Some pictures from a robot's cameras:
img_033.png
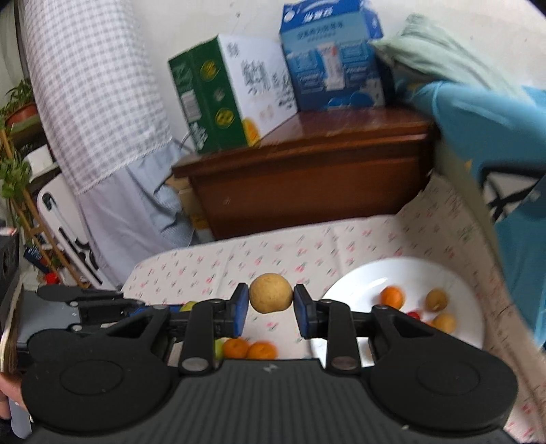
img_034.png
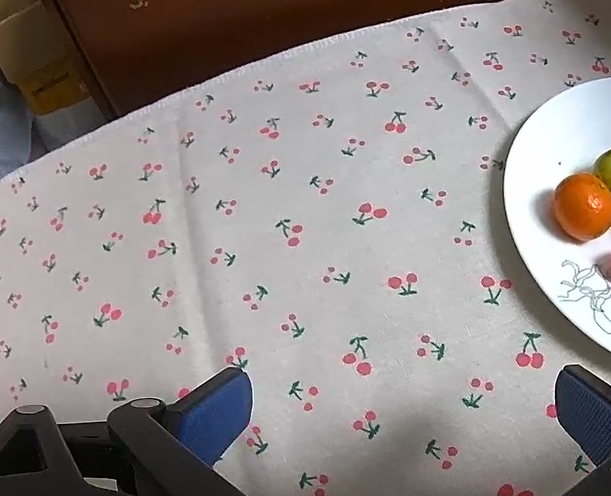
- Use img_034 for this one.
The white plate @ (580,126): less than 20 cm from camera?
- no
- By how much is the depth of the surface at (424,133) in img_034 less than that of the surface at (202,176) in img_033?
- 18 cm
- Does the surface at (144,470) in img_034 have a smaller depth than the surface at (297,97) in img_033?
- yes
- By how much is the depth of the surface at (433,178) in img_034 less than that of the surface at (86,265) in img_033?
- 50 cm
